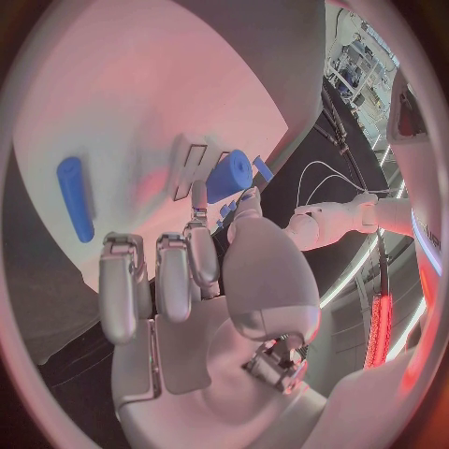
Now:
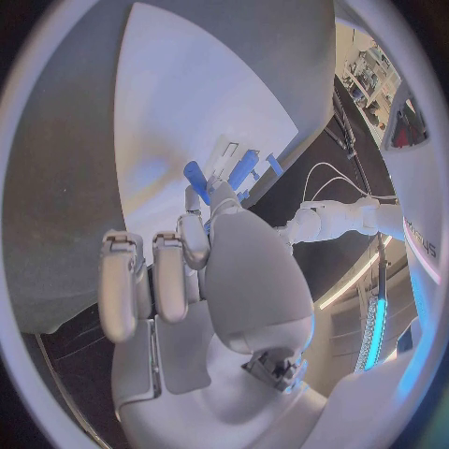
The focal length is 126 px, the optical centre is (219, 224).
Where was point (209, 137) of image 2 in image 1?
[158, 141]
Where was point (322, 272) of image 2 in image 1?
[320, 274]
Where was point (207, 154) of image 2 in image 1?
[163, 167]
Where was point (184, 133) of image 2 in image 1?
[114, 142]
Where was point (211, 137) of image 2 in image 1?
[164, 142]
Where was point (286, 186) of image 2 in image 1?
[277, 190]
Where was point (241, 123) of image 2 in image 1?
[210, 116]
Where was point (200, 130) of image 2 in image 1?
[140, 133]
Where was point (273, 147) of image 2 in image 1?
[260, 149]
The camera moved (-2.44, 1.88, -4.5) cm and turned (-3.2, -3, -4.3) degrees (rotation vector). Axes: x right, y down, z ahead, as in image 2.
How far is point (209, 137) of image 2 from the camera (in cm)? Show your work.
Match in image 1: (158, 141)
Lens distortion: too large to triangulate
Depth by eye ~ 12.1 cm
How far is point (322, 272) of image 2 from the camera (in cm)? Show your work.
Match in image 1: (320, 274)
Lens distortion: too large to triangulate
Depth by eye ~ 87.5 cm
